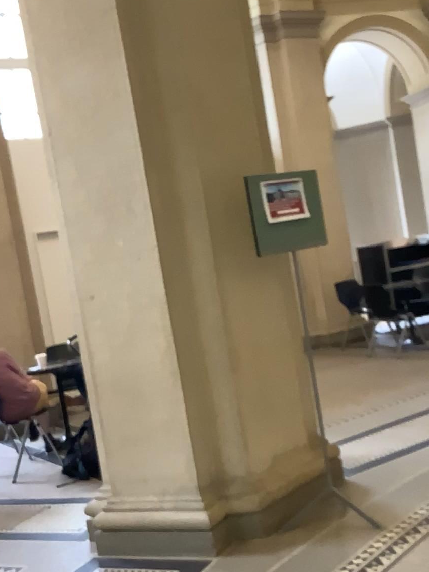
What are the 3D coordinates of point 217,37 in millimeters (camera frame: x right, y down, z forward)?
(15, -1315, 4327)

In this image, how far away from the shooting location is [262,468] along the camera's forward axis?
4.29m

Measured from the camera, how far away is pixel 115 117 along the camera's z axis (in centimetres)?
404

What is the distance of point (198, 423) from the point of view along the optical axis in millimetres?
4187

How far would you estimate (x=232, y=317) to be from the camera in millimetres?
4259

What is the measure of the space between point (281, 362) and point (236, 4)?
1.98m

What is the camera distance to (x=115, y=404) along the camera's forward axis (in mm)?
4200

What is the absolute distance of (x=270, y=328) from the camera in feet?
14.4

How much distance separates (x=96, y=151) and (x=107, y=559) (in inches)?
81.0

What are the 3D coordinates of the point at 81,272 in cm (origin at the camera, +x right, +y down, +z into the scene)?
(-69, -7, 424)

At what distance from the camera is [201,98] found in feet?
13.9

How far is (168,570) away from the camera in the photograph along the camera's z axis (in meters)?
3.88

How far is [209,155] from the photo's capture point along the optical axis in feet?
13.8

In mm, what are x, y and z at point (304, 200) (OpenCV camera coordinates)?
(464, -443, 4197)

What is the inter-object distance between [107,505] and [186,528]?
0.45 m
